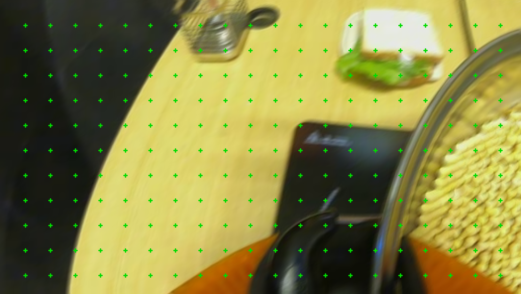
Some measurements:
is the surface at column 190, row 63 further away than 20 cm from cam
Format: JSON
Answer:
{"result": true}
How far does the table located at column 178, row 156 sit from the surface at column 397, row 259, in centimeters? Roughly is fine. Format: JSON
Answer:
{"result_cm": 25}
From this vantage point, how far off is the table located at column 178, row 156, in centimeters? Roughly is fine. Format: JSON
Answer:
{"result_cm": 32}
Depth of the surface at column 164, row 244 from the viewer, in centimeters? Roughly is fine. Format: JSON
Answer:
{"result_cm": 28}
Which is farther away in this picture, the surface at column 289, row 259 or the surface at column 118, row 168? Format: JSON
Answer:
{"result": "surface at column 118, row 168"}
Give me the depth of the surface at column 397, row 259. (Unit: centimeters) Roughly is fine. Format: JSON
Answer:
{"result_cm": 11}
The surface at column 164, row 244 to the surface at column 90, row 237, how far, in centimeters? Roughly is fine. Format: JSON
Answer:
{"result_cm": 10}
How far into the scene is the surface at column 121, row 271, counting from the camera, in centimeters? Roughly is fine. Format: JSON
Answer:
{"result_cm": 28}
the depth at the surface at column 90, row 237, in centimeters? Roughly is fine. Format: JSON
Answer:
{"result_cm": 30}
